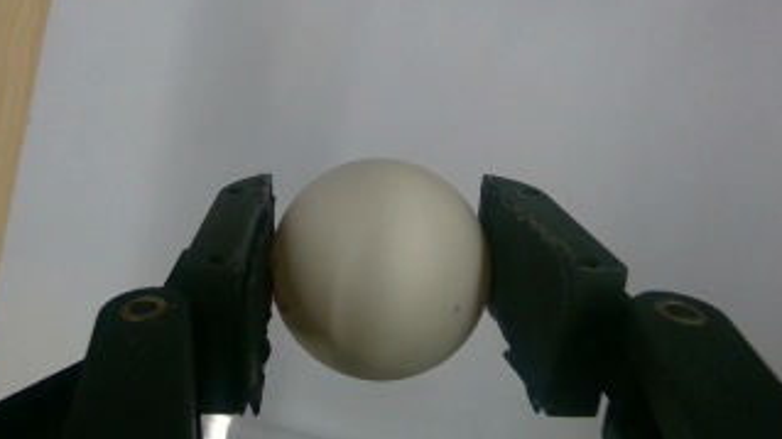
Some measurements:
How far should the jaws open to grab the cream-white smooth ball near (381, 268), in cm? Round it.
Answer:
Around 4 centimetres.
